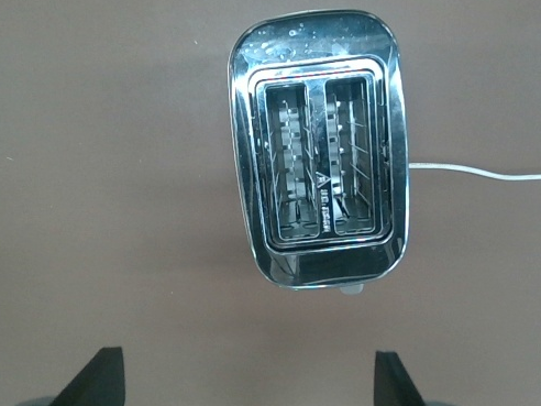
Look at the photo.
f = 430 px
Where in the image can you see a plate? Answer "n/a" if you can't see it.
n/a
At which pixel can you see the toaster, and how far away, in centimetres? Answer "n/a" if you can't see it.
(318, 193), 38.7 cm
